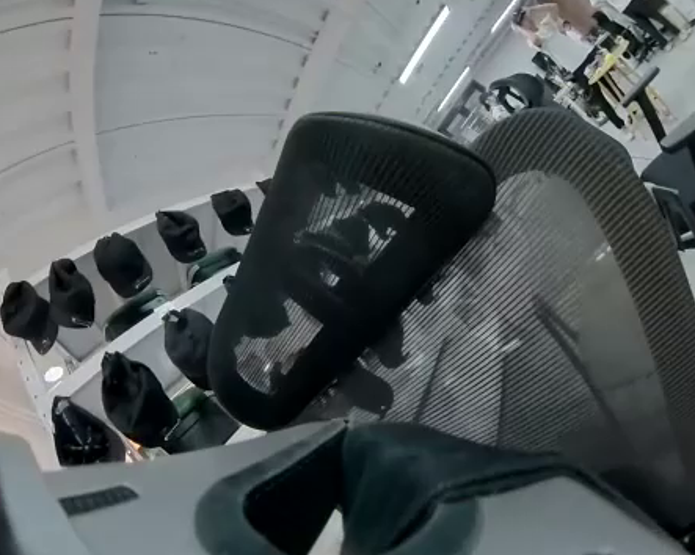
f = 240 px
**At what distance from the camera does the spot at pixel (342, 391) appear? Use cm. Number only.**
26.5

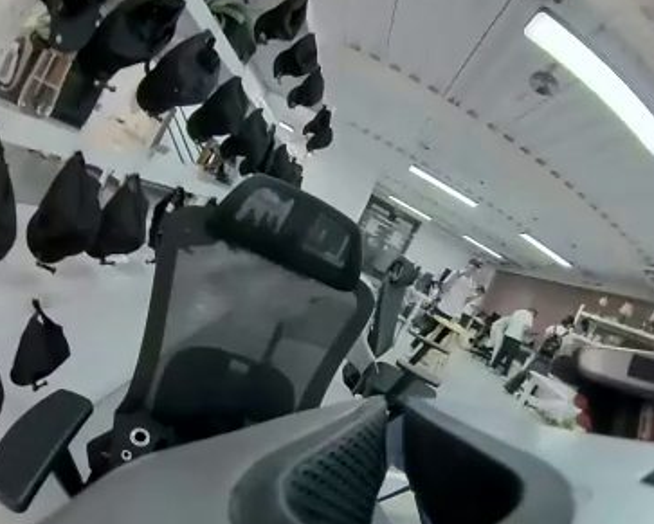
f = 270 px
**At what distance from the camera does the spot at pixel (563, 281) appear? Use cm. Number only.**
387.3

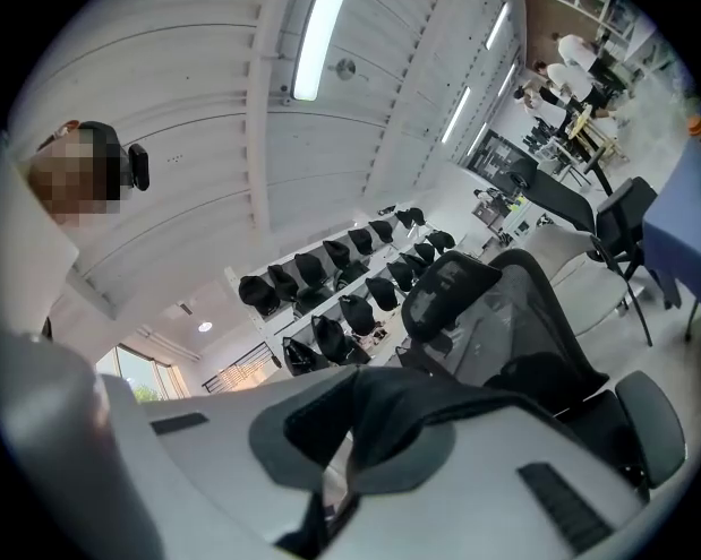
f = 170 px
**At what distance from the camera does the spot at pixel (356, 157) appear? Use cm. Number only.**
222.7

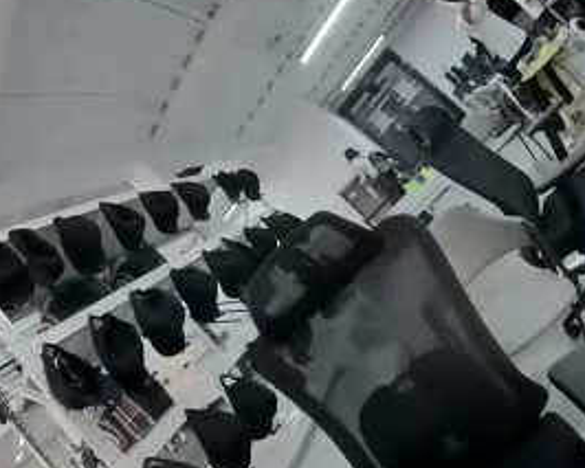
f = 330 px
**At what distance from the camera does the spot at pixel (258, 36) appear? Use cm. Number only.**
362.9

